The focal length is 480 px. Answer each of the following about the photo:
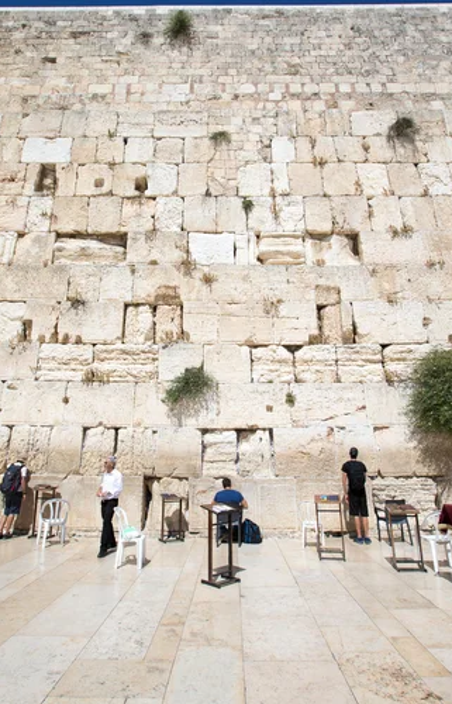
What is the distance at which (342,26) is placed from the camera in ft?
33.4

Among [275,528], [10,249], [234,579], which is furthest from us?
[10,249]

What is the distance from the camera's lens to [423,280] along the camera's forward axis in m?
8.49

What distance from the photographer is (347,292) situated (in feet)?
27.6

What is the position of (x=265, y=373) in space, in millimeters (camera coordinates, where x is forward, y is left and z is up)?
(7937, -648, -361)

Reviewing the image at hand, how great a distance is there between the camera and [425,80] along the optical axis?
394 inches

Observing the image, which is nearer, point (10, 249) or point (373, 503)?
point (373, 503)

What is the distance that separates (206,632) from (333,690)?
106 centimetres

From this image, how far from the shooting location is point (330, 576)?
4.85 m

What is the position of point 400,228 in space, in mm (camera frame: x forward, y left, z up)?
(8850, -3202, 2264)

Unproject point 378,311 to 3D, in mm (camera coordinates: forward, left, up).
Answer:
(8303, -2611, 692)

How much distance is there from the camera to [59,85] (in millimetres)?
9735

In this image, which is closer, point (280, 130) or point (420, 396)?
point (420, 396)

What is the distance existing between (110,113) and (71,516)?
7.61 meters

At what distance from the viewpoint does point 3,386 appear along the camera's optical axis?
303 inches

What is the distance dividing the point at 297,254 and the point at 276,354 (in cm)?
196

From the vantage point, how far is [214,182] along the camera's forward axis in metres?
9.01

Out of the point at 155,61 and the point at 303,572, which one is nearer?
the point at 303,572

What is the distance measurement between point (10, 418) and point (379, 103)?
927cm

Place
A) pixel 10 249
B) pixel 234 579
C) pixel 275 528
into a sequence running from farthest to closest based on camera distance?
pixel 10 249 > pixel 275 528 > pixel 234 579

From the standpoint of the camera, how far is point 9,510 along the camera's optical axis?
6542 millimetres

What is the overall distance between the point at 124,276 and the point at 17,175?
3111mm

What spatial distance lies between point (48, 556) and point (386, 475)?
495 centimetres
